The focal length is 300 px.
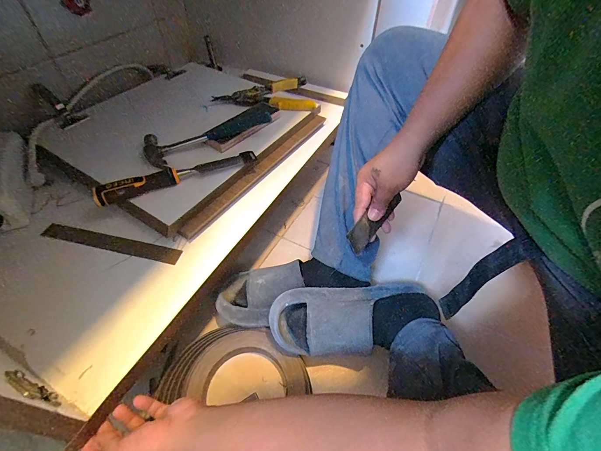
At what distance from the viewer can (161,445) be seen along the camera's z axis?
287 millimetres

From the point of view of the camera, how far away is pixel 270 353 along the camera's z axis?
1.612 feet

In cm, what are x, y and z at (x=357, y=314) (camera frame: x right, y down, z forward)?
(8.4, 13.1, 44.2)

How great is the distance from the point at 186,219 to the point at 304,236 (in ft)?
0.92

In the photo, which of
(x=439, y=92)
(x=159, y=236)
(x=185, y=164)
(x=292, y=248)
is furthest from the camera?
(x=292, y=248)

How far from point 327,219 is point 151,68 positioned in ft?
1.82

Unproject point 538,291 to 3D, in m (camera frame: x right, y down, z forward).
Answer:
(0.431, 0.120, 0.545)

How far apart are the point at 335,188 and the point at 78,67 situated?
0.56 meters

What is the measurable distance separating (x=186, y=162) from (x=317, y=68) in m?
0.41

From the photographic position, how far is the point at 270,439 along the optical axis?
25.2 centimetres

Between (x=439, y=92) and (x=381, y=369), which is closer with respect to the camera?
(x=439, y=92)

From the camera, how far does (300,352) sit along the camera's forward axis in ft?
1.55

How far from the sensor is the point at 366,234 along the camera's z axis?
1.478ft

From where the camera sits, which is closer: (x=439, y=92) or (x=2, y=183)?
(x=439, y=92)

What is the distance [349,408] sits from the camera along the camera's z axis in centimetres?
24.9

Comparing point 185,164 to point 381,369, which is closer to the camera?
point 381,369

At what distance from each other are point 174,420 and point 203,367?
6.44 inches

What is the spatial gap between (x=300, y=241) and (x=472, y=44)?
0.45m

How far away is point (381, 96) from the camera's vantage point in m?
0.47

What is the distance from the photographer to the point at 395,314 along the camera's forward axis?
0.47 metres

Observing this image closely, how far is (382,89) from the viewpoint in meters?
0.47

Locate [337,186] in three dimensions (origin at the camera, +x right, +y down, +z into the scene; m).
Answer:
(0.066, -0.070, 0.533)

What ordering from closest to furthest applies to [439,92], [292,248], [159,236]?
[439,92] < [159,236] < [292,248]
